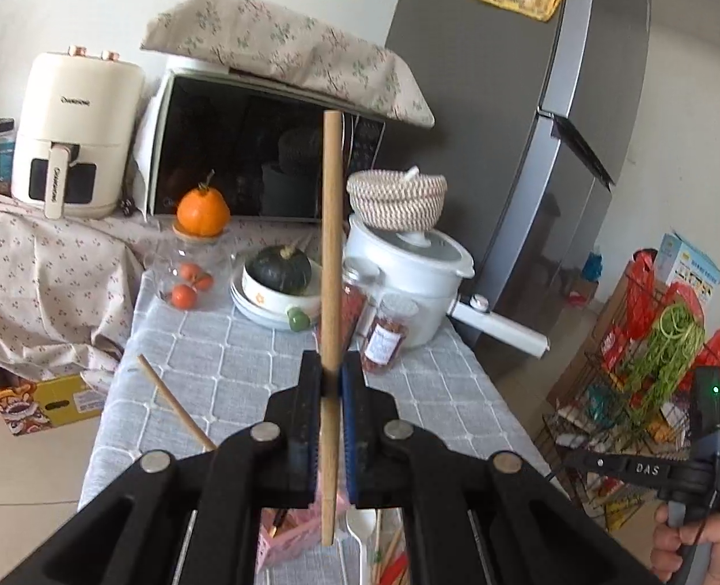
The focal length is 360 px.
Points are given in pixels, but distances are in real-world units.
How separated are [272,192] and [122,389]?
0.442 m

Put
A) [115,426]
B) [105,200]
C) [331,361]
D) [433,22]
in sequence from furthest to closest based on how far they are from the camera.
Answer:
[433,22]
[105,200]
[115,426]
[331,361]

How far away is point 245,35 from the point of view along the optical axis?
16.37 inches

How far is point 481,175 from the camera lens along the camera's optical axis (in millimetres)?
734

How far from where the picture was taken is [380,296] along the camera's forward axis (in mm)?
557

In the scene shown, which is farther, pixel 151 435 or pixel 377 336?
pixel 377 336

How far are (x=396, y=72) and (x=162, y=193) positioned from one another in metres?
0.505

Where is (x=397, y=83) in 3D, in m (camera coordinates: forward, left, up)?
(0.629, -0.085, 0.422)

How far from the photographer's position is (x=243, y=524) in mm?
52

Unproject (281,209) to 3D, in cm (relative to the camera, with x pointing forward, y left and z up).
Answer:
(67.6, 15.3, 16.3)

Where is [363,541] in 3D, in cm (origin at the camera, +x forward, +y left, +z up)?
(29.8, -0.9, -25.5)

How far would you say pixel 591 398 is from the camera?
604 millimetres

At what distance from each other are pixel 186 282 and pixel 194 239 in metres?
0.102

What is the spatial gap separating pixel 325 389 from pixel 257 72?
534 millimetres

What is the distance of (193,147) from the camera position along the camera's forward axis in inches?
19.36

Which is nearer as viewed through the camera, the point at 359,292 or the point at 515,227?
the point at 359,292

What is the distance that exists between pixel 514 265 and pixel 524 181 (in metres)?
0.177

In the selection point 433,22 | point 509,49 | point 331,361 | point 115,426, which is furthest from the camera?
point 433,22

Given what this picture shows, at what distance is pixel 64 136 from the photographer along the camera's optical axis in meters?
0.374

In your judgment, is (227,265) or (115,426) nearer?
(115,426)

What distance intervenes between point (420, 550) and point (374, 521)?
341 millimetres

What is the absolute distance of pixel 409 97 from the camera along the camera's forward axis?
25.38 inches

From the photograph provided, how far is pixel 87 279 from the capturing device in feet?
1.559
